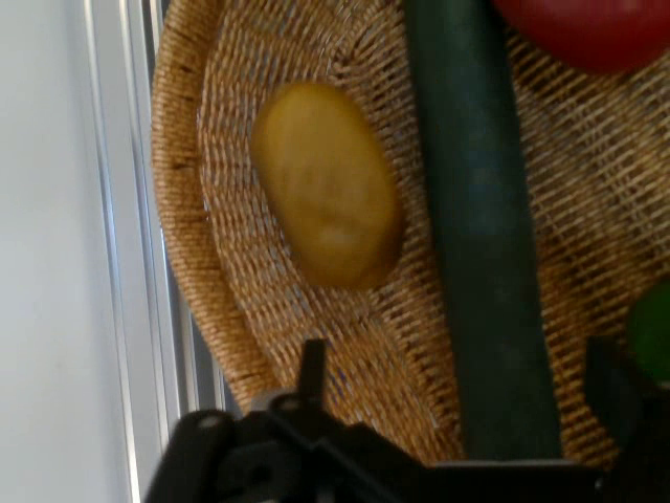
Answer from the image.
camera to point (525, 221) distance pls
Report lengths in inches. 9.3
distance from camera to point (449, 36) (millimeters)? 235
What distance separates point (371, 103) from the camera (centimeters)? 29.5
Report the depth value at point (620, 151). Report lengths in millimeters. 252
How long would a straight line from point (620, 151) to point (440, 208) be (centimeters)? 7.6
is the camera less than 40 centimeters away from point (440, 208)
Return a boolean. True
